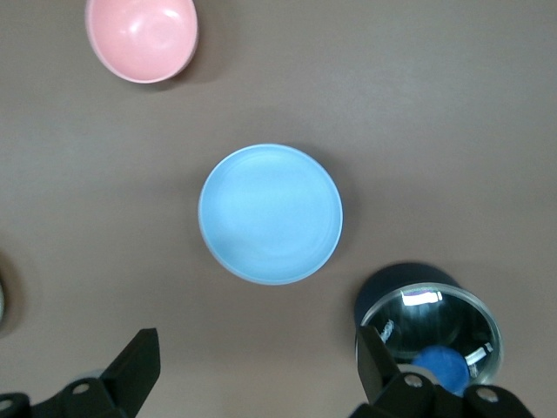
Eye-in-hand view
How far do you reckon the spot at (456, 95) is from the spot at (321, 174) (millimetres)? 195
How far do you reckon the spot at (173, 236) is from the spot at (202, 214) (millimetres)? 69
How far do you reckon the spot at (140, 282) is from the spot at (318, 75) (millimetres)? 411
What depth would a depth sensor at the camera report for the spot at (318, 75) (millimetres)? 437
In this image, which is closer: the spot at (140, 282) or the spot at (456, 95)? spot at (456, 95)
